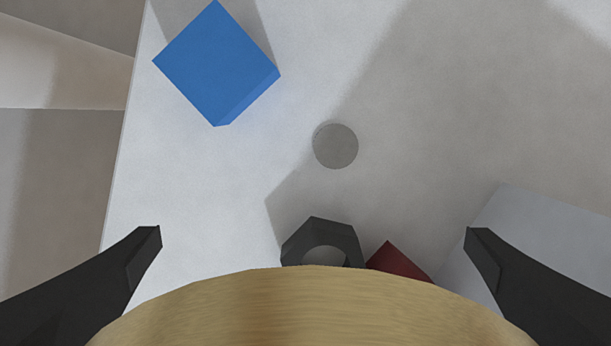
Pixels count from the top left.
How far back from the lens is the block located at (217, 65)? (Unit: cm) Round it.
15 cm
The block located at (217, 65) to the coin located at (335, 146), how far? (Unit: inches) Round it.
3 in
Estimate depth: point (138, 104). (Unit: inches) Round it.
7 in
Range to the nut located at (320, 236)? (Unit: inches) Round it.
7 in
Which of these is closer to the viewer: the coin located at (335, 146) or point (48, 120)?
The coin located at (335, 146)
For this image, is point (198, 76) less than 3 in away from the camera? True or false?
False
